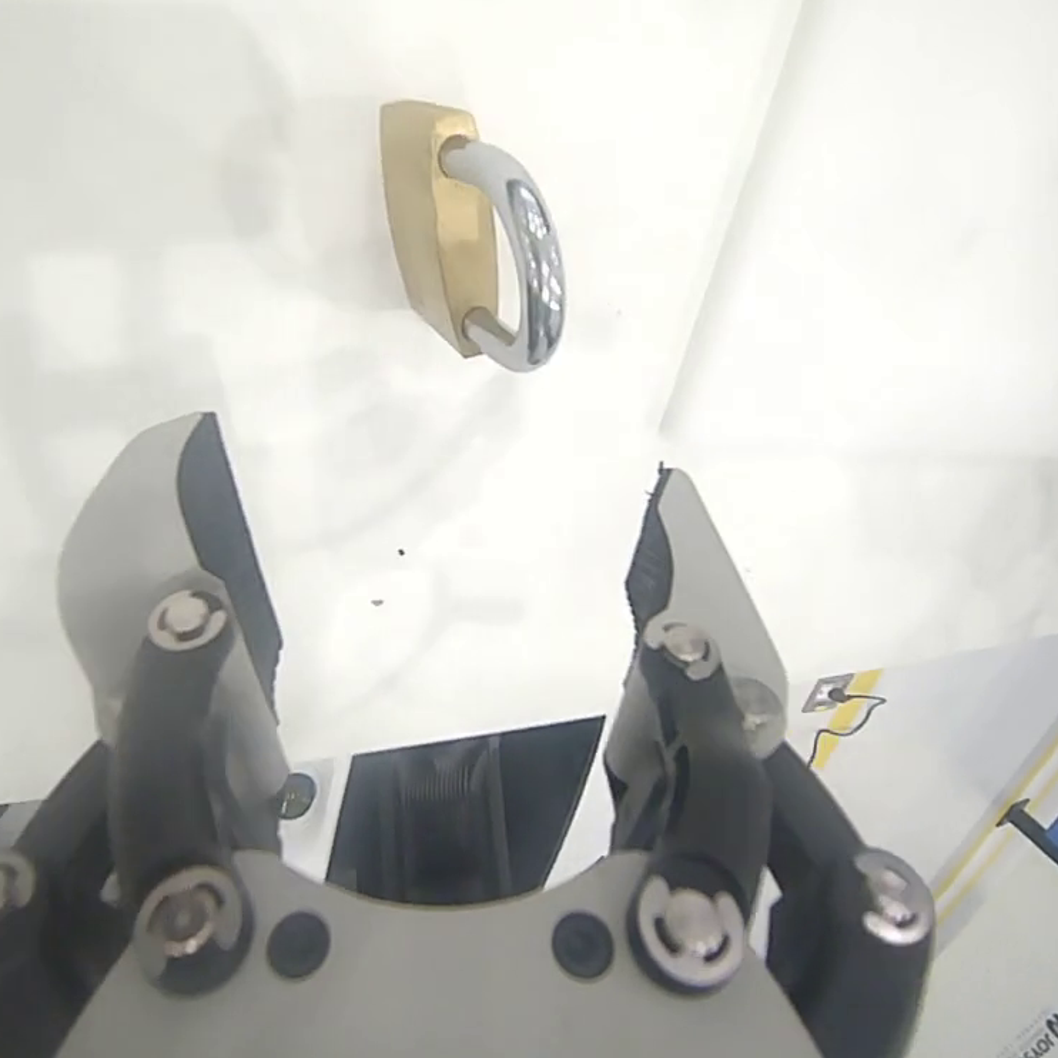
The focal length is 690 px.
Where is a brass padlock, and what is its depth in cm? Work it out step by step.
Location: (439, 226)
Endpoints: (446, 107), (503, 367)
Size in pixels = sqrt((503 - 446)^2 + (367 - 107)^2) = 266 px
Actual size ≈ 4.7 cm
Depth = focal length * actual size / size in pixels = 690 * 4.7 / 266 = 12.2 cm
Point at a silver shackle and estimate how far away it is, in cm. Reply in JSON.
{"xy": [531, 258], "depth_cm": 10.1}
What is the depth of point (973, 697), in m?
2.078
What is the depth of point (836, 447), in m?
0.247
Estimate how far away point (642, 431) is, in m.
0.210
